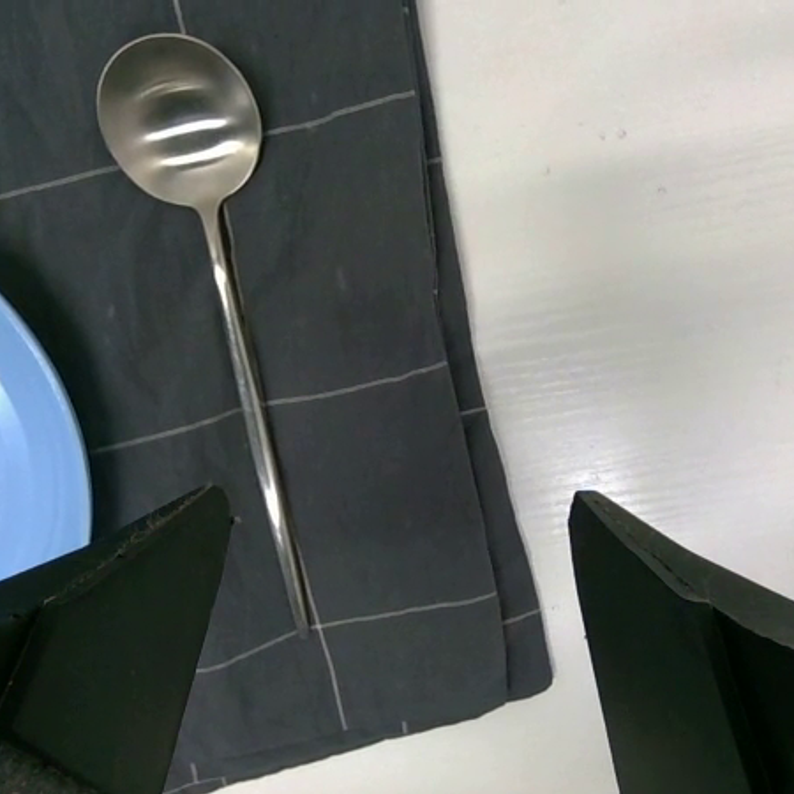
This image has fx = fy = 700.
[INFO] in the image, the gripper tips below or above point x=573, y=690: above
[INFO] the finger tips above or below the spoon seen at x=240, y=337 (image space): below
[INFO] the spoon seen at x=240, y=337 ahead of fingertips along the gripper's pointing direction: 9.5cm
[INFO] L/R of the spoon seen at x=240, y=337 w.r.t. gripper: left
